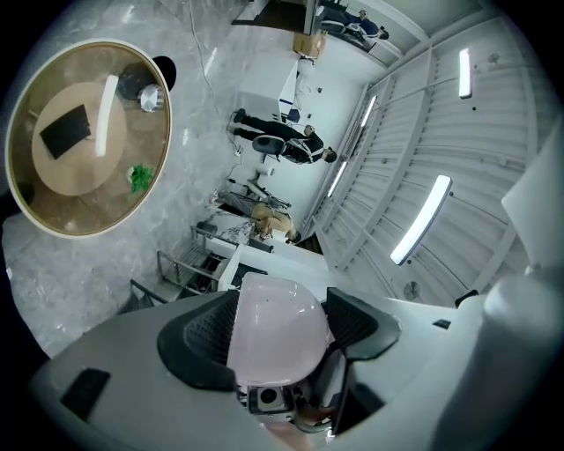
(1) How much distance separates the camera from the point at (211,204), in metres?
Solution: about 2.03 m
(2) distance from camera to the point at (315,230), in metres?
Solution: about 4.57 m
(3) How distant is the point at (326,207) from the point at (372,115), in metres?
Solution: about 3.51 m
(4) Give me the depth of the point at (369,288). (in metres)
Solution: about 1.94 m
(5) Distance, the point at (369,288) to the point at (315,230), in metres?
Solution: about 2.81 m
